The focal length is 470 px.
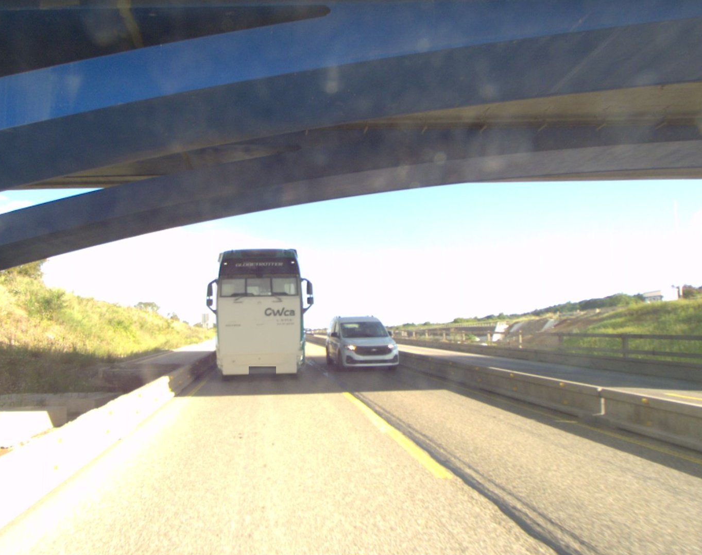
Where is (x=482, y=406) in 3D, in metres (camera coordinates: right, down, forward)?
(2.40, 2.50, 9.46)

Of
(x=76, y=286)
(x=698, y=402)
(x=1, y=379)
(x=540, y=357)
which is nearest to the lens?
(x=698, y=402)

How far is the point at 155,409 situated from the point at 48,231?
641cm

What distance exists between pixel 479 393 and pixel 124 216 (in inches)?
376

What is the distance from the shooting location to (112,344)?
26.9 m

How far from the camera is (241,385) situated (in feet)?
41.1

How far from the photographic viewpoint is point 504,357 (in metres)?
25.1

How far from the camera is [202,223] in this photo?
44.8 ft

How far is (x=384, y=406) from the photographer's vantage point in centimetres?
932

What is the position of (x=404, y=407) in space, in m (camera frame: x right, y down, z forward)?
(0.93, 2.53, 9.26)

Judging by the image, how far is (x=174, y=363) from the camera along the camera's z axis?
2008cm

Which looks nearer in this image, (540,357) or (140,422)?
(140,422)

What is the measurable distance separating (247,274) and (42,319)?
55.7ft

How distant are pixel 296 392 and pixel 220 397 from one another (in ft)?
6.25

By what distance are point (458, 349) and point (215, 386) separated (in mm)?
21344

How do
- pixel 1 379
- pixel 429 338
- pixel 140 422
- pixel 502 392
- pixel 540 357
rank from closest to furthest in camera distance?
pixel 140 422 → pixel 502 392 → pixel 1 379 → pixel 540 357 → pixel 429 338

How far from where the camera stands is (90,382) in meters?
15.6

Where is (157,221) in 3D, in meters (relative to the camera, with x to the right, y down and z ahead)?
(-5.43, -1.56, 12.41)

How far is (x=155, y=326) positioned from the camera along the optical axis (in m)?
44.2

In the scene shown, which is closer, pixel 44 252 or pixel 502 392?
pixel 502 392

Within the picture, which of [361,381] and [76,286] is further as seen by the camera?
[76,286]

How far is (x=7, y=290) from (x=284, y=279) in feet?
69.7

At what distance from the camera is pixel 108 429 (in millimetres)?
5625
